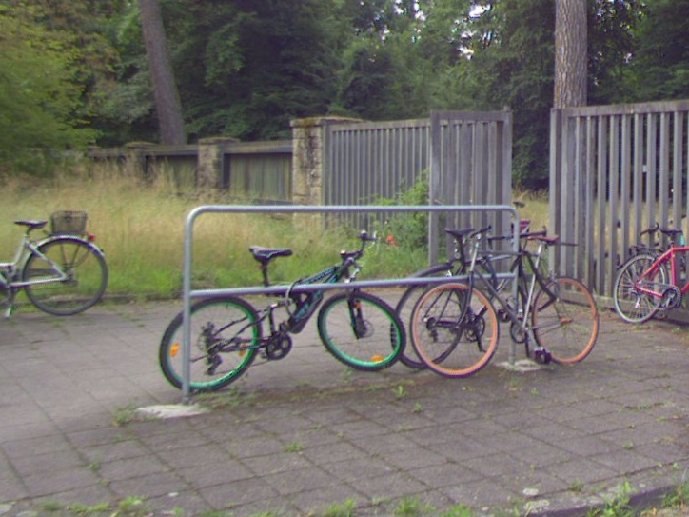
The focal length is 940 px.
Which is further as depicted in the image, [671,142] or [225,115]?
[225,115]

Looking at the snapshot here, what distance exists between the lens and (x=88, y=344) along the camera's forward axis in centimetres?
805

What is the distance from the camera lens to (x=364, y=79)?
1765 inches

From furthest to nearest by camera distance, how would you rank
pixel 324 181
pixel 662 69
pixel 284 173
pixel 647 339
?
pixel 662 69 > pixel 284 173 > pixel 324 181 > pixel 647 339

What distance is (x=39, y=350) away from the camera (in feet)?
25.6

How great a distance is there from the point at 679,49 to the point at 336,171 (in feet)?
91.6

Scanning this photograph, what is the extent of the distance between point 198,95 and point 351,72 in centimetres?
951

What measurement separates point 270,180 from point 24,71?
9.58 metres

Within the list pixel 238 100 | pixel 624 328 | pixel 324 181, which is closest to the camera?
pixel 624 328

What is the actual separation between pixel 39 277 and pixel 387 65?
37.9 m

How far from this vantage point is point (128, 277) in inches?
425

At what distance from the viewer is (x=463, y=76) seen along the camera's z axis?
45.3 meters

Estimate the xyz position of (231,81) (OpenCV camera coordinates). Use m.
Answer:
(-5.31, -8.46, 48.51)

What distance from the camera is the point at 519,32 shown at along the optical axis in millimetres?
39308

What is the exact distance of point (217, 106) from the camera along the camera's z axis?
5047 cm

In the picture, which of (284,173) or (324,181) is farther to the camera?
(284,173)

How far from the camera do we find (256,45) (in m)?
50.8

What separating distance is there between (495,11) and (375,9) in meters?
39.1

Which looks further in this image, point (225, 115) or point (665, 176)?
point (225, 115)

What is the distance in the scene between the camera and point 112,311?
9.58 meters

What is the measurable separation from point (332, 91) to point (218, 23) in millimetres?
8664

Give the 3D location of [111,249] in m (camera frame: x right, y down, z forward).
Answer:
(-2.46, -0.12, 11.24)

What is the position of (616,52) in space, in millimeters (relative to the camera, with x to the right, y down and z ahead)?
(12116, -8880, 40703)
